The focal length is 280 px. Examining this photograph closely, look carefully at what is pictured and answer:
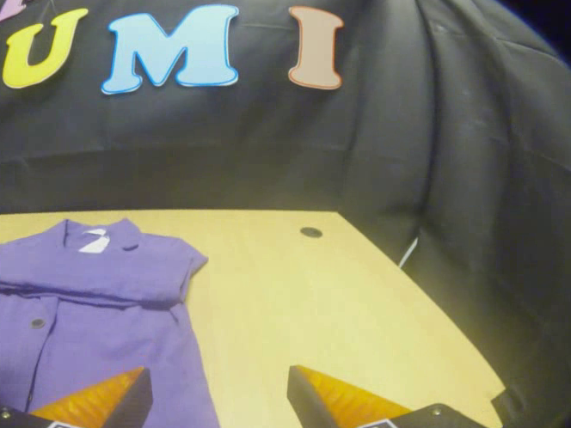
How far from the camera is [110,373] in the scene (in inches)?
7.48

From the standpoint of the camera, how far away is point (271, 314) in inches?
13.57

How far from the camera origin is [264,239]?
1.834 ft

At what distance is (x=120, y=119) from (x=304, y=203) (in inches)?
21.42

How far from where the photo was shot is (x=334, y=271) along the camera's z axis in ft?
1.563

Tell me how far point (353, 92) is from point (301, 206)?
0.392 metres

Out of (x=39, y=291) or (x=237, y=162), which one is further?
(x=237, y=162)

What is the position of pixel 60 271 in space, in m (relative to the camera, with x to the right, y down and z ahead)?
(-0.315, 0.085, 0.288)

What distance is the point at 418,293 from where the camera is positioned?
438mm

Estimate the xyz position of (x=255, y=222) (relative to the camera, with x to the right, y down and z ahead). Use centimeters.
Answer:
(-6.8, 2.1, 64.1)

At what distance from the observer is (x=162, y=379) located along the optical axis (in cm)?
20.4

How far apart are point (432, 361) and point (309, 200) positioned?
56.3cm

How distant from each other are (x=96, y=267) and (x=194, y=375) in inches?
9.12

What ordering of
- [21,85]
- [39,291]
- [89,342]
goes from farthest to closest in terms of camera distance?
1. [21,85]
2. [39,291]
3. [89,342]

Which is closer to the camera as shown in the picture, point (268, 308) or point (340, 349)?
point (340, 349)

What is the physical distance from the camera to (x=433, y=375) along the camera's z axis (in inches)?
10.28

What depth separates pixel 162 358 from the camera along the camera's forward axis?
22.9 cm

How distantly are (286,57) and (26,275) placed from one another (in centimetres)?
74.2

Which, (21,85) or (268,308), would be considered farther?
(21,85)

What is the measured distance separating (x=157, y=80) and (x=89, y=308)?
58.1cm

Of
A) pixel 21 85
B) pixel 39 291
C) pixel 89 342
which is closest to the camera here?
pixel 89 342

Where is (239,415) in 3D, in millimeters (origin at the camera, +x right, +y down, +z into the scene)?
(-31, 210, 190)

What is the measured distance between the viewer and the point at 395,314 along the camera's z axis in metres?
0.377
